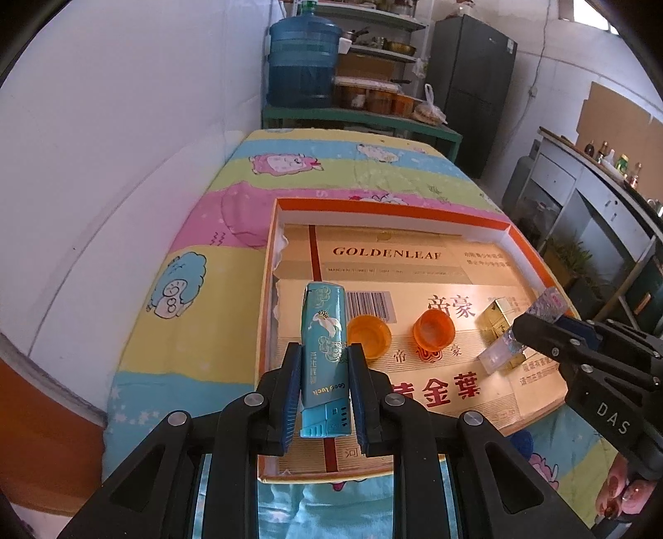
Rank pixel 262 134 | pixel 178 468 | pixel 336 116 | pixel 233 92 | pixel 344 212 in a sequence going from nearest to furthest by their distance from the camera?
pixel 178 468 < pixel 344 212 < pixel 233 92 < pixel 262 134 < pixel 336 116

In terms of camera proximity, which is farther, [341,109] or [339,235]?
[341,109]

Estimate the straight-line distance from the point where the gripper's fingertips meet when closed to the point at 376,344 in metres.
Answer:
0.04

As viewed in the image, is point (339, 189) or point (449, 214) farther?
point (339, 189)

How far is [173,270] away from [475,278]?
0.947 ft

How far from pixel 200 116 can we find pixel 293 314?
302 mm

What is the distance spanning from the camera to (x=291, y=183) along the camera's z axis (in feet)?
1.09

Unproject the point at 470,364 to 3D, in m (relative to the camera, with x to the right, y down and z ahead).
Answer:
(0.109, 0.061, 0.165)

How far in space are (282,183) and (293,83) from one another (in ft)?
2.33

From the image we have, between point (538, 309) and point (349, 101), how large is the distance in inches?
38.88

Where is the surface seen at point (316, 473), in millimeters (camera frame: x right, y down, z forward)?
(-5, 104, 113)

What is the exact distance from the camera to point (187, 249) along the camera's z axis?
0.724 ft

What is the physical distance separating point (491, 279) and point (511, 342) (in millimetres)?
117

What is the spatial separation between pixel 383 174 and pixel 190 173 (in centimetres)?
29.1

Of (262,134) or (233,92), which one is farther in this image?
(262,134)

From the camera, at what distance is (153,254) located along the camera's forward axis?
0.20m

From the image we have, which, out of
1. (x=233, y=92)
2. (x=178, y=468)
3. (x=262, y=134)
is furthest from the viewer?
(x=262, y=134)

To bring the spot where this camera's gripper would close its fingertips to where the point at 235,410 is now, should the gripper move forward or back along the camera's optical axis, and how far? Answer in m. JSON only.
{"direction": "back", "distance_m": 0.060}

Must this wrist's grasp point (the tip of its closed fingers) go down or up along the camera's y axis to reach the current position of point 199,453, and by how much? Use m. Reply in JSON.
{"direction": "down", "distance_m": 0.019}

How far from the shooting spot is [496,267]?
24.9 centimetres

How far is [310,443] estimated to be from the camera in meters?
0.12

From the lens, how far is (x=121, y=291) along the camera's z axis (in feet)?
0.49

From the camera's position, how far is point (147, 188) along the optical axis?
17.6cm

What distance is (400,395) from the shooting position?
80mm

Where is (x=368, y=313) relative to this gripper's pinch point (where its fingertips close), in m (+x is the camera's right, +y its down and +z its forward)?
(0.030, -0.013, 0.053)

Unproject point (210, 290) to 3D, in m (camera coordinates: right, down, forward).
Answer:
(-0.092, 0.005, 0.190)

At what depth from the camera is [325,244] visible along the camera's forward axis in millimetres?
241
